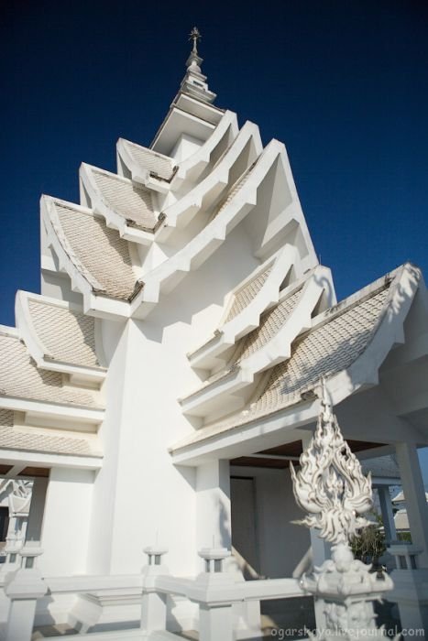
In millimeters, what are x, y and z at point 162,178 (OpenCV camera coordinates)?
(-1301, -3613, 11586)

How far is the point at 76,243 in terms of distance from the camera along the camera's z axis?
1034 centimetres

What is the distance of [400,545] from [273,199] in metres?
8.08

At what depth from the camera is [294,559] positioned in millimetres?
8953

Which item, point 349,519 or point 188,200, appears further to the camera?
point 188,200

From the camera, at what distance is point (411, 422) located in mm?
7102

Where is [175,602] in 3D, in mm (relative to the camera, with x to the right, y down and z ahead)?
(-642, 4700, 7621)

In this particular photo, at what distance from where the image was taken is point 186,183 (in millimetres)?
11703

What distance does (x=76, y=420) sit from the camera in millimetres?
9531

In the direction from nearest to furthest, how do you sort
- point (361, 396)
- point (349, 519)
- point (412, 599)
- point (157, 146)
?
1. point (349, 519)
2. point (412, 599)
3. point (361, 396)
4. point (157, 146)

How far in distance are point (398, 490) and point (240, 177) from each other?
1557cm

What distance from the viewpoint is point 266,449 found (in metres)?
7.35

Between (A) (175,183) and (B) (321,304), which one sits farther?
(A) (175,183)

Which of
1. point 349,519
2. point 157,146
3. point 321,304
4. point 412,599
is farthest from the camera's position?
point 157,146

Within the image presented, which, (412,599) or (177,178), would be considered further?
(177,178)

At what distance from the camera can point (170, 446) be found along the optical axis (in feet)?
28.7

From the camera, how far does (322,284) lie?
8195 millimetres

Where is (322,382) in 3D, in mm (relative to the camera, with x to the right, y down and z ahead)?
(938, 537, 3965)

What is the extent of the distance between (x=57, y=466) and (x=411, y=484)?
618 cm

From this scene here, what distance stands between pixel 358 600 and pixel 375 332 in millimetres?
3238

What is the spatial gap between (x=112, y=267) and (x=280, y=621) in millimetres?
7480

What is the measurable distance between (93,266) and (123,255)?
1.12 meters

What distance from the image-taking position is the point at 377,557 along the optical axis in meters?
10.7
